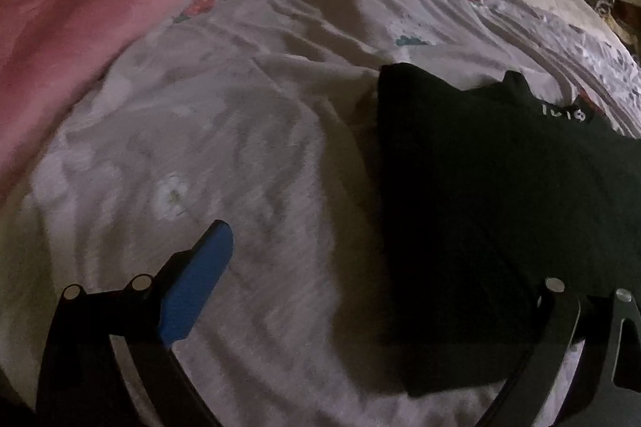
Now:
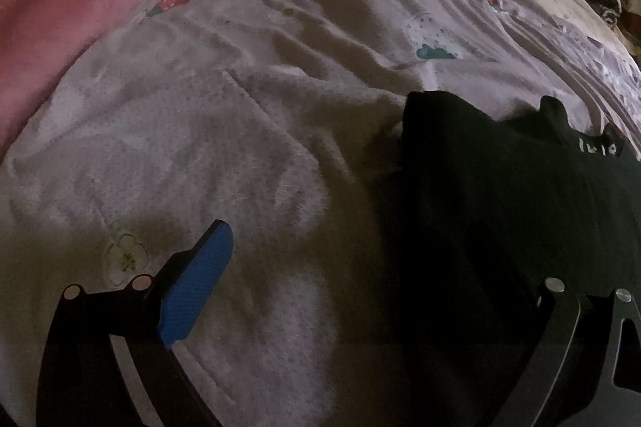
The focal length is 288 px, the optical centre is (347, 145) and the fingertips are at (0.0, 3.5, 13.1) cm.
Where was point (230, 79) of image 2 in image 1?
[254, 65]
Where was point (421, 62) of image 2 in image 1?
[398, 48]
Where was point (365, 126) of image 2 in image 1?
[352, 92]
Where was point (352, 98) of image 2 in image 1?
[343, 73]
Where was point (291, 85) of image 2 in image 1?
[299, 66]
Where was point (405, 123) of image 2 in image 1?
[379, 92]
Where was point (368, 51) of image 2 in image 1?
[357, 43]
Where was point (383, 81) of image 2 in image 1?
[367, 62]
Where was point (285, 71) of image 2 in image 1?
[295, 57]
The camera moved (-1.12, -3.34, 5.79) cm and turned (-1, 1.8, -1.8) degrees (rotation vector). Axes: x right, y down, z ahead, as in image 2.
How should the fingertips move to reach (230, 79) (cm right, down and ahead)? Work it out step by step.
Match in image 1: (254, 65)
Lens distortion: too large to triangulate
Estimated depth ≈ 16.7 cm
Right of the camera ≈ -7.3 cm
Down from the camera ≈ -4.1 cm
From the fingertips = (right, down, depth) - fingertips = (-7.3, -4.1, 16.7) - (0.0, 3.5, 13.1) = (-7.3, -7.6, 3.6) cm
Between the fingers? no
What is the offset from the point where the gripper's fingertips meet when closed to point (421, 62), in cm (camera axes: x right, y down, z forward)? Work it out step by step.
Match in image 1: (398, 48)
Lens distortion: small
Without the rotation = (398, 48) rotated by (1, -1.8, 1.8) degrees = (392, 44)
Shift in x = 392 - 421 = -29 px
Pixels from centre = 392 - 347 = 45 px
Depth = (focal length * move right - pixels from centre * move ahead) / shift = (288 * (-1.12) - 45 * 5.79) / (-29) = (-322.56 - 260.55) / (-29) = -583.11 / (-29) = 20.1 cm
Right of the camera ≈ 5.5 cm
Down from the camera ≈ -6.1 cm
From the fingertips = (right, down, depth) - fingertips = (5.5, -6.1, 20.1) - (0.0, 3.5, 13.1) = (5.5, -9.6, 7.0) cm
Between the fingers? no
